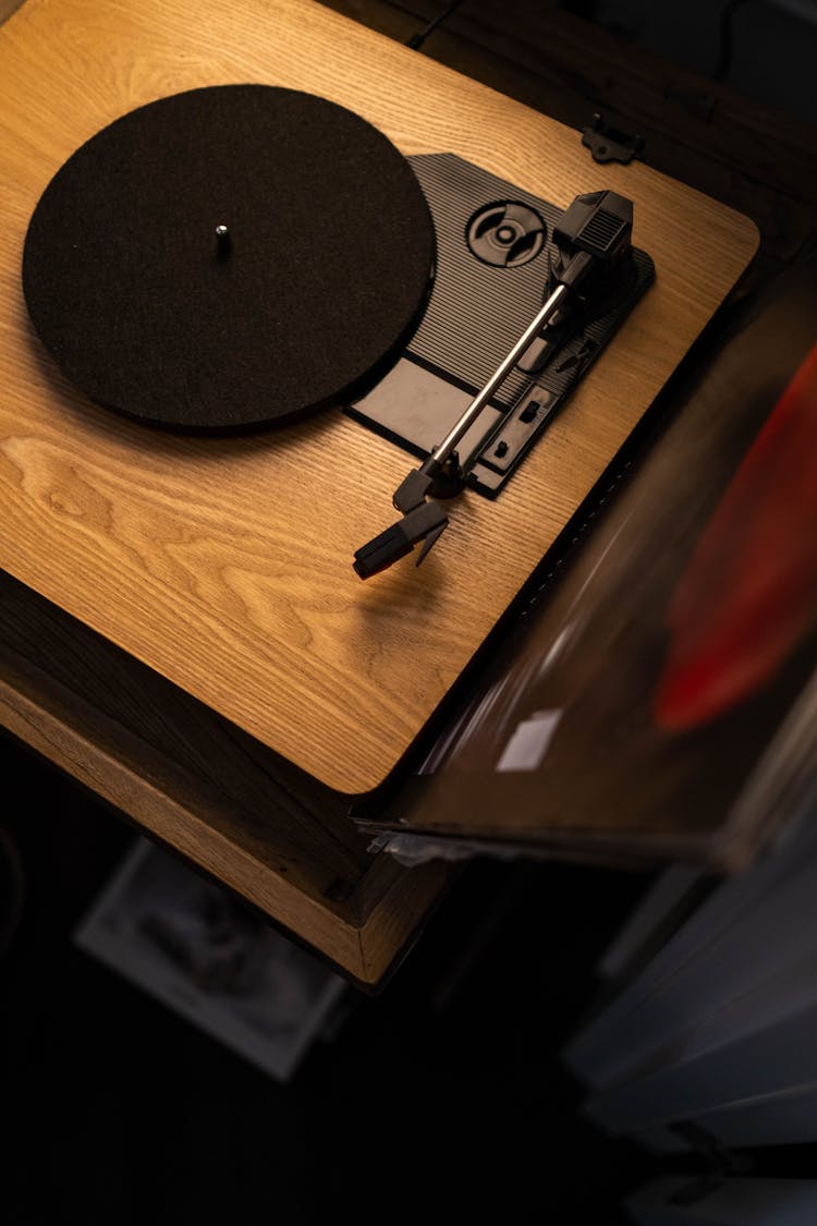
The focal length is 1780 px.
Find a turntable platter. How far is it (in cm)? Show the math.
Pixel: (229, 257)
Edge pixels: (27, 298), (431, 221)
Apparent size = sqrt((431 - 27)^2 + (298 - 221)^2) = 411 px
Physical size ≈ 19.6 cm
Depth = focal length * physical size / apparent size = 1780 * 19.6 / 411 = 84.9 cm
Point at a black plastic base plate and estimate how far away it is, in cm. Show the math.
Pixel: (484, 330)
Edge pixels: (470, 484), (503, 180)
Apparent size = sqrt((503 - 470)^2 + (484 - 180)^2) = 306 px
Physical size ≈ 14.5 cm
Depth = focal length * physical size / apparent size = 1780 * 14.5 / 306 = 84.3 cm
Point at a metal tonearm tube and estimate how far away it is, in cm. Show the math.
Pixel: (582, 254)
Edge pixels: (369, 578), (619, 195)
Apparent size = sqrt((619 - 369)^2 + (578 - 195)^2) = 457 px
Physical size ≈ 20.9 cm
Depth = focal length * physical size / apparent size = 1780 * 20.9 / 457 = 81.4 cm
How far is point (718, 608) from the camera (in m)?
0.647
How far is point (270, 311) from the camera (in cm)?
83.6
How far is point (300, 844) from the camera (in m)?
0.862
